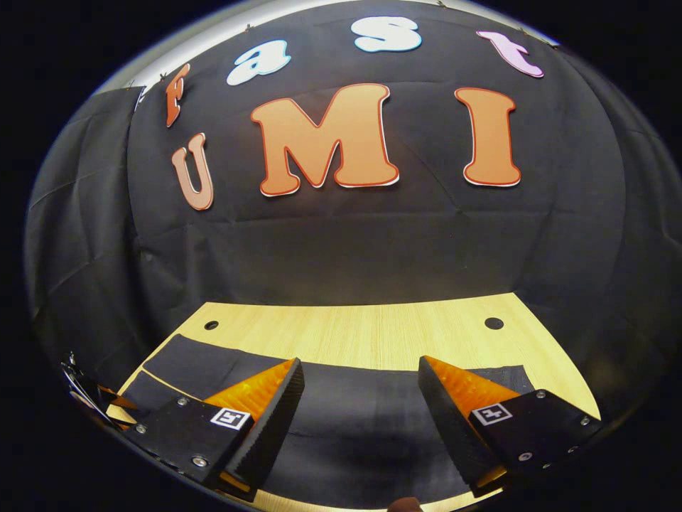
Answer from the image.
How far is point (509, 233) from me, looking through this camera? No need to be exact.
Close to 48 cm.
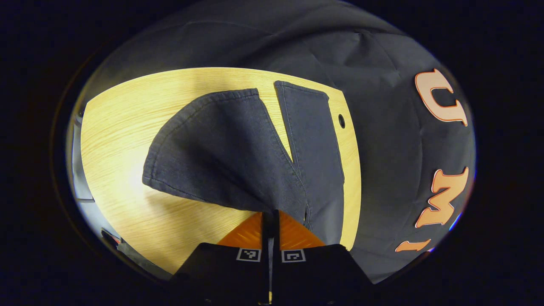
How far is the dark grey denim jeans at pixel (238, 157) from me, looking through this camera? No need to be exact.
Close to 18 cm.
